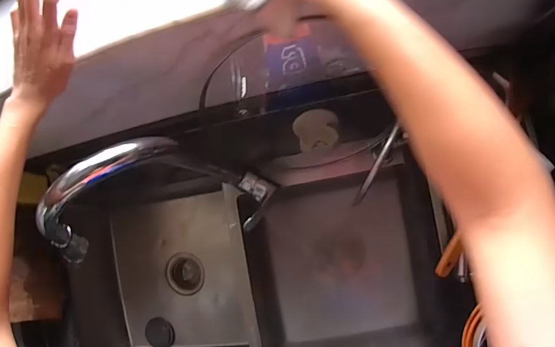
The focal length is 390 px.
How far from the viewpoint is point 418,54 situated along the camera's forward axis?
0.820ft

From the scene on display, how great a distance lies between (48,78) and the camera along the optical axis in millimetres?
356

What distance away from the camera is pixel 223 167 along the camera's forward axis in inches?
26.31

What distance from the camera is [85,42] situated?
1.283 feet

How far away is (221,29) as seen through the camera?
438mm

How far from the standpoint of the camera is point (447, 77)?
0.239 meters
